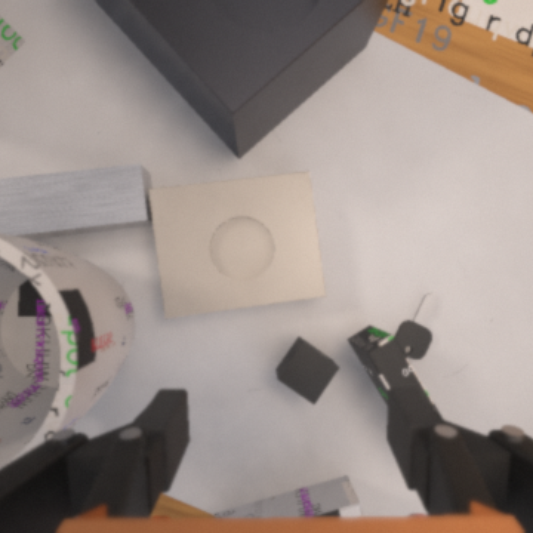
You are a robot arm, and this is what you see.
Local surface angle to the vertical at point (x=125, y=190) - 90 degrees
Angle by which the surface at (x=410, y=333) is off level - 0 degrees
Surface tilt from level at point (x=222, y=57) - 0 degrees
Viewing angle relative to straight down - 2 degrees
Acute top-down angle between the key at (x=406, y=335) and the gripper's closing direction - 63 degrees
